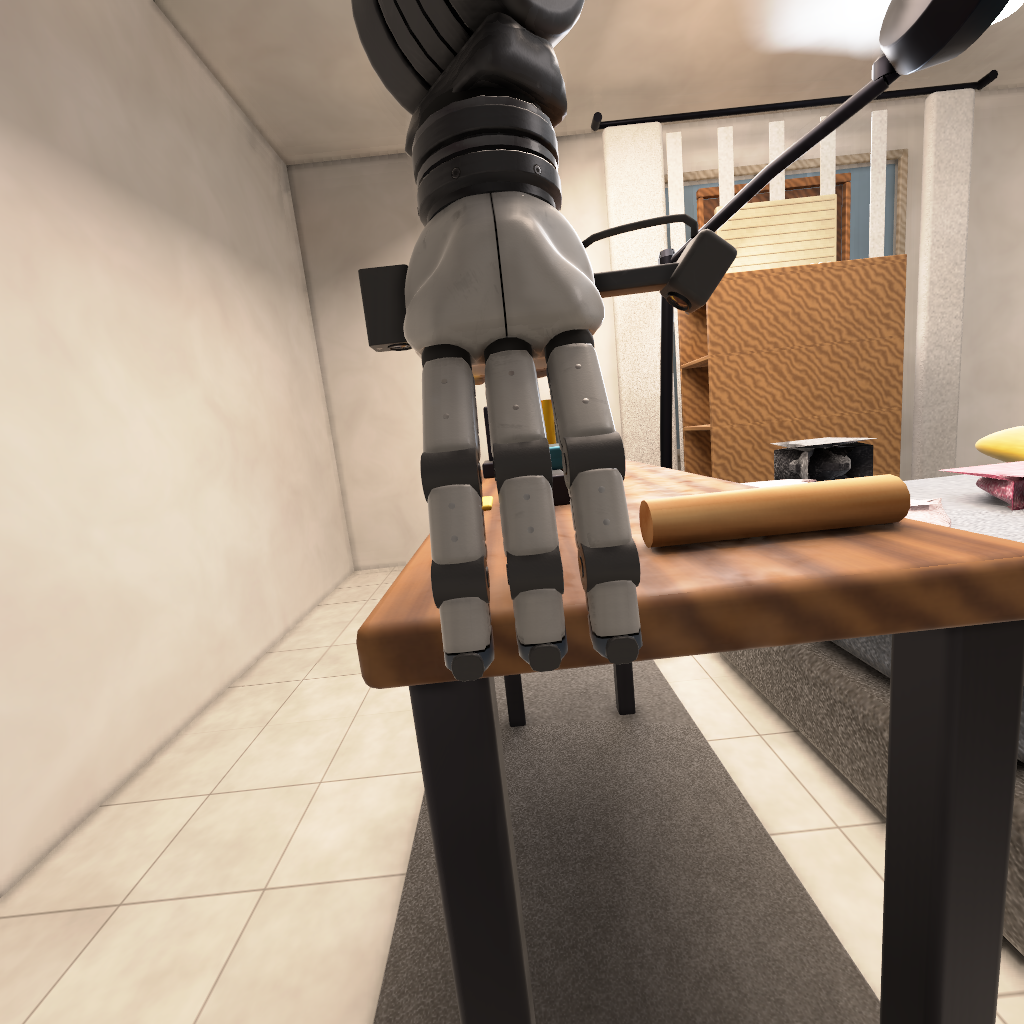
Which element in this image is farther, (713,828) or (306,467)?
(306,467)

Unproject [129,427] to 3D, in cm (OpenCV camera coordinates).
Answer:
(-123.2, -27.2, 150.8)

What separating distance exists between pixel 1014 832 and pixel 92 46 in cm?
301.4

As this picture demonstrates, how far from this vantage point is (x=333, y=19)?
2016 millimetres

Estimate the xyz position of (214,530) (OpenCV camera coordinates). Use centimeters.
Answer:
(-119.5, 7.4, 188.1)

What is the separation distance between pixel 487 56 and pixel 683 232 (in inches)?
126.38

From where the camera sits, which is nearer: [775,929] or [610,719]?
[775,929]

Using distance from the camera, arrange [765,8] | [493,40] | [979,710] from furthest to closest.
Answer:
[765,8] > [979,710] > [493,40]

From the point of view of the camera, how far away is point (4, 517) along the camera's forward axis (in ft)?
3.634

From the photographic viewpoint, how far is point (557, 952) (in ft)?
2.567

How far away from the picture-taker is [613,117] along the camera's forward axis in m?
2.863

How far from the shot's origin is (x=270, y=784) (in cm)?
128.2

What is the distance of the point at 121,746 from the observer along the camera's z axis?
135.4 cm

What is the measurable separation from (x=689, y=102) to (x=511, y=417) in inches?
147.27

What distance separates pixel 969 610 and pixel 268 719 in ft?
6.065

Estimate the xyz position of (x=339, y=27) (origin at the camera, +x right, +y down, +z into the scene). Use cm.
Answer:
(-75.8, -212.8, 205.7)

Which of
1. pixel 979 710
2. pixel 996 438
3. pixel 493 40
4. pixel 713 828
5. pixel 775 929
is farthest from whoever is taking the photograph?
pixel 996 438

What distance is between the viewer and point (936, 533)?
1.015 feet

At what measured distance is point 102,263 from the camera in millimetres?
1471

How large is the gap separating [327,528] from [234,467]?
1008mm

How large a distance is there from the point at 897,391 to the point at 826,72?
192.9 cm

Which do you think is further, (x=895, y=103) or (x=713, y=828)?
(x=895, y=103)

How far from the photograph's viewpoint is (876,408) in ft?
7.776
